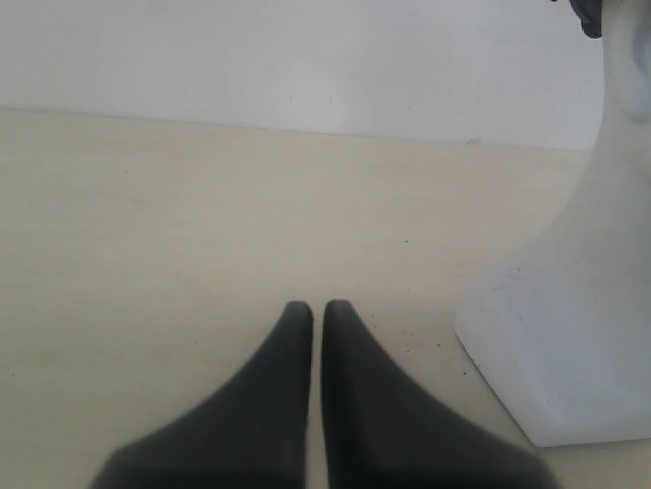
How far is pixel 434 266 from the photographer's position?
0.454 meters

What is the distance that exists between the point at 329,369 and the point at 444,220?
1.465 feet

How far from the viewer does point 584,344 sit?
1.017 feet

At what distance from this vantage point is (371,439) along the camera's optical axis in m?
0.060

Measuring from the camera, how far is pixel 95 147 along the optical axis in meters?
0.558

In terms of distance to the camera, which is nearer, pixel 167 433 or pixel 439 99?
pixel 167 433

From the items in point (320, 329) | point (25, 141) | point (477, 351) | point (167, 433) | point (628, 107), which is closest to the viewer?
point (167, 433)

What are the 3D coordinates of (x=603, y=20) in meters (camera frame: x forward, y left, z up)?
(0.257, -0.143, 0.102)

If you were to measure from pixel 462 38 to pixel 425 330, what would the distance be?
16.18 inches

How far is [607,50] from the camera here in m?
0.253

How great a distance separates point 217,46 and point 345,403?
0.582 m

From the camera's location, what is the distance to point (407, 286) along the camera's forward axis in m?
0.423

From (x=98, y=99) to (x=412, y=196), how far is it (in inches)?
15.50

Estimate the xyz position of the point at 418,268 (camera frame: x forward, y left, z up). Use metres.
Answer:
(0.447, -0.085, -0.042)

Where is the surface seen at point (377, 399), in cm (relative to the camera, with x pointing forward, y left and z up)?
(7.3, -0.8, -2.6)

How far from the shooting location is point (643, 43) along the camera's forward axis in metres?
0.236

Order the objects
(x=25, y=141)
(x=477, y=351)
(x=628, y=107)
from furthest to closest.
(x=25, y=141) → (x=477, y=351) → (x=628, y=107)

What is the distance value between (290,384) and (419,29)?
2.002 feet

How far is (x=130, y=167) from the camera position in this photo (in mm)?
532

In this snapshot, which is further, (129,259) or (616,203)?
(129,259)

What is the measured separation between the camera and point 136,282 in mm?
387

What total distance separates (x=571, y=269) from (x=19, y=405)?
33.7 centimetres

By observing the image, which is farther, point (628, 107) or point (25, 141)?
point (25, 141)
